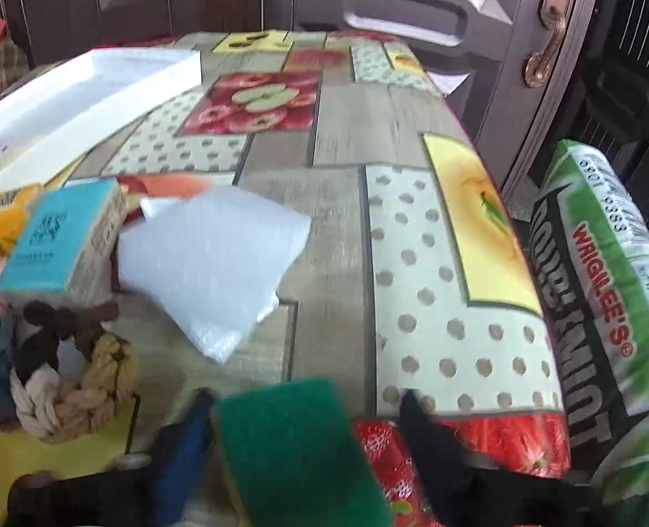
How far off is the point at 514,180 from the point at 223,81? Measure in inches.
It's about 36.6 inches.
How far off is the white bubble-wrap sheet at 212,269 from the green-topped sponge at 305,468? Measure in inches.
It's about 2.9 inches.
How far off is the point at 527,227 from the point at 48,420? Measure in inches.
It's about 66.2 inches.
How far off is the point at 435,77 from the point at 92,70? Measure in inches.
It's about 29.7 inches.
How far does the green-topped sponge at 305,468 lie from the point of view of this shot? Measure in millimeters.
It's roughly 89 millimeters from the lens.
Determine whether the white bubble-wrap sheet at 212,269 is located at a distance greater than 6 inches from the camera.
no
